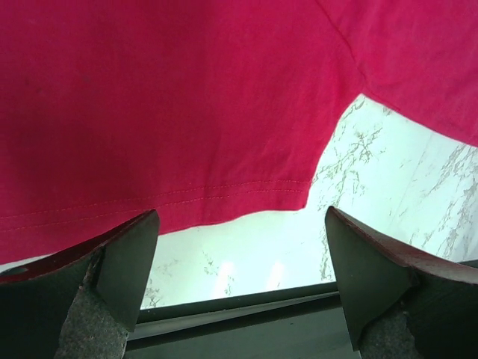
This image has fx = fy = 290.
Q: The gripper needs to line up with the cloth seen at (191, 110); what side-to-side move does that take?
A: Approximately 1.0 in left.
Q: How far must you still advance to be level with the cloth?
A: Still 1.7 in.
